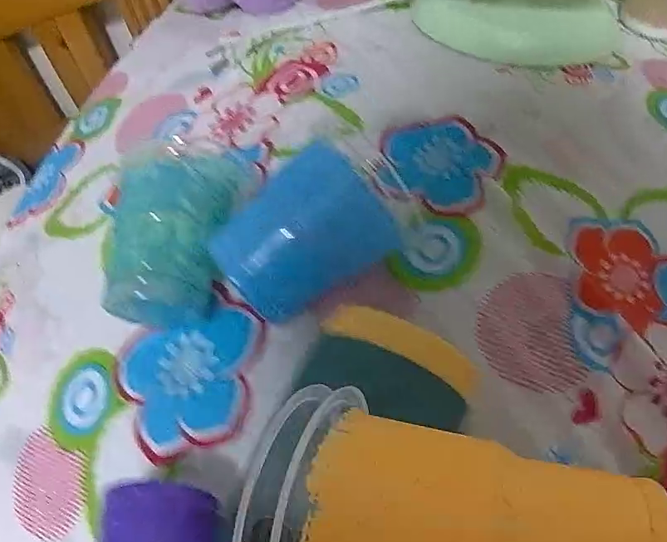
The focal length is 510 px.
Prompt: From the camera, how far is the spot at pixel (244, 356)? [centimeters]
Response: Roughly 24.9 centimeters.

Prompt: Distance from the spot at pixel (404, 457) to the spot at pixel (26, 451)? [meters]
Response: About 0.259 meters apart.

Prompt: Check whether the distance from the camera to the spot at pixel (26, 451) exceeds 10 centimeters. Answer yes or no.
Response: yes

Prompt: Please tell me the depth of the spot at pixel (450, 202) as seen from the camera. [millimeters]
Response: Roughly 278 millimeters.

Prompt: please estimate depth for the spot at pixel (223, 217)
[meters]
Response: 0.250 meters from the camera.

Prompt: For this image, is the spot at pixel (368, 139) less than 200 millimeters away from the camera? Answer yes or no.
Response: no

